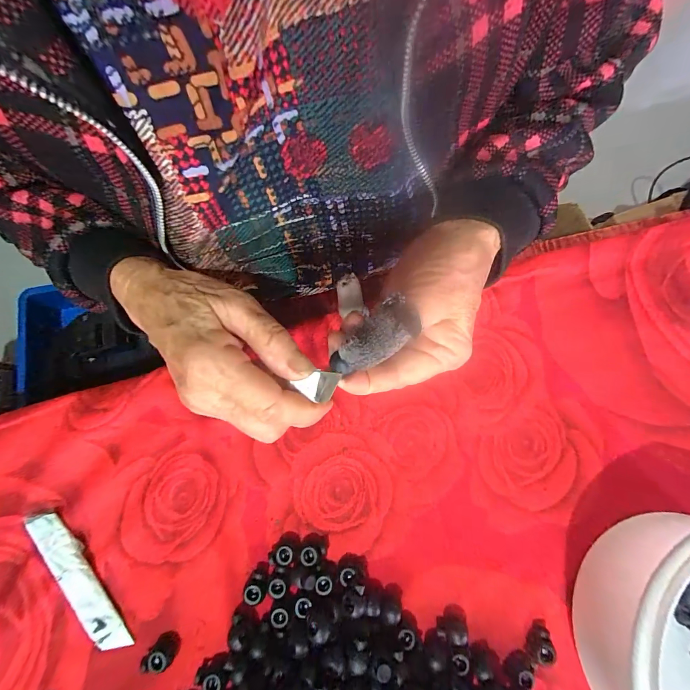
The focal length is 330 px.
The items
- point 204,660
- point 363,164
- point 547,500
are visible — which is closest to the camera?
point 363,164

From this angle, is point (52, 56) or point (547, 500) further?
point (547, 500)

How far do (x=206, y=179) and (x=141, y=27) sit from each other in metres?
0.06

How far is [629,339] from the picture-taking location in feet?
0.89

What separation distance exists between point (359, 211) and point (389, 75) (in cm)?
7.7

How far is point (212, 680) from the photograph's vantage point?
0.20 meters

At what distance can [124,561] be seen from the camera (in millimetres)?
225

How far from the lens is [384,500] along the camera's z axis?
0.24 m

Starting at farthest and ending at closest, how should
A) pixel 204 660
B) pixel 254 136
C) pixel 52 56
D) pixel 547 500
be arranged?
pixel 547 500
pixel 204 660
pixel 254 136
pixel 52 56

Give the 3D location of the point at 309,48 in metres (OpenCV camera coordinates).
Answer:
(-0.015, -0.126, 0.142)

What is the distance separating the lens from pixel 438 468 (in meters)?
0.25

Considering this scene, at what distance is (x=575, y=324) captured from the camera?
27.3 cm

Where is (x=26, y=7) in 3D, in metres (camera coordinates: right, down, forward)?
(-0.110, -0.116, 0.114)

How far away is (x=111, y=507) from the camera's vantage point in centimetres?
23.2

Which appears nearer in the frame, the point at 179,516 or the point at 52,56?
the point at 52,56

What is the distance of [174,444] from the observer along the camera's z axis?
243 mm

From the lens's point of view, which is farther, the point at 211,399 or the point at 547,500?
the point at 547,500

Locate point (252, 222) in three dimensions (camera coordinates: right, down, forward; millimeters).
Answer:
(-58, -77, 210)

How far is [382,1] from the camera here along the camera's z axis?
130 millimetres

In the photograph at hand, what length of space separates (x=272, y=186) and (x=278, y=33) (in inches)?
2.77

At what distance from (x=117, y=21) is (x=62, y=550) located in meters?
0.29

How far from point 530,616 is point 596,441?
5.21 inches

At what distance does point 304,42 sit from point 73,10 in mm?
82
